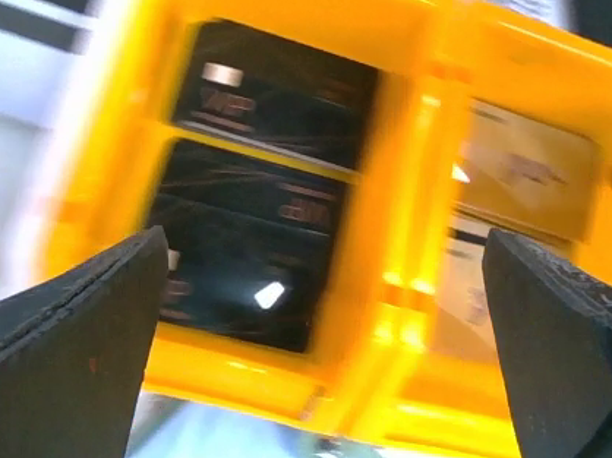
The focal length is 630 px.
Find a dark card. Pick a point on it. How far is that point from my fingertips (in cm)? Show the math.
Where the fingertips would meet: pixel (329, 247), depth ≈ 14.9 cm
Dark card: pixel (273, 91), depth ≈ 29.9 cm
Forward = object depth - fingertip depth = 29.9 - 14.9 = 15.0 cm
Right of the fingertips ≈ -2.9 cm
Down from the fingertips ≈ -5.5 cm
Straight-line distance = sqrt(forward^2 + right^2 + down^2) = sqrt(15.0^2 + (-2.9)^2 + (-5.5)^2) = 16.2 cm
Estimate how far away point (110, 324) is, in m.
0.109
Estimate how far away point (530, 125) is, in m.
0.321
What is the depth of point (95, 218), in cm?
22.0
